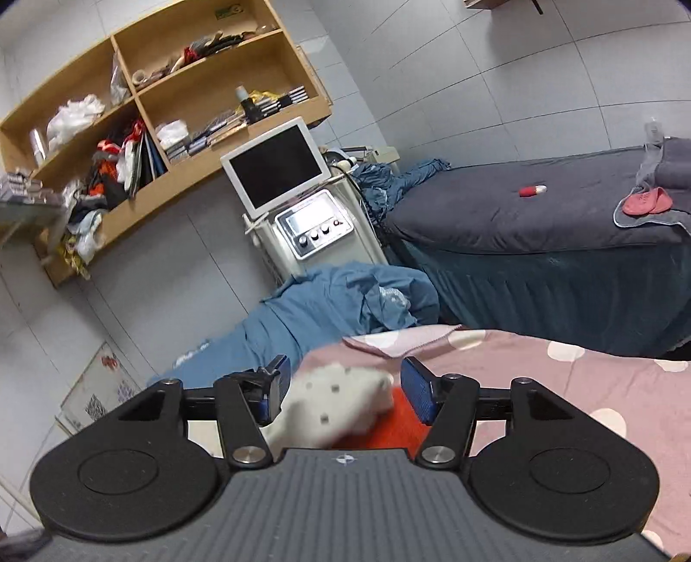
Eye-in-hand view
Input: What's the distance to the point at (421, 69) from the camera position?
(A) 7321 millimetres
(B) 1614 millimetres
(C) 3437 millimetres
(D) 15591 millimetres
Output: B
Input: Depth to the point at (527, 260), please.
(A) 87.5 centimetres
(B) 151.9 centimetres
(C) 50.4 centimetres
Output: A
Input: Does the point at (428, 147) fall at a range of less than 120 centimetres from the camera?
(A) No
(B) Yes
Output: A
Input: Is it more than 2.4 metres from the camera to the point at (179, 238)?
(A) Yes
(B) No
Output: B
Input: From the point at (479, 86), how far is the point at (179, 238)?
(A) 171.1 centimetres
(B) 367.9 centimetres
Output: A
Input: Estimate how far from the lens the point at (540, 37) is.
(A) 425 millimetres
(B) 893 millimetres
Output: B
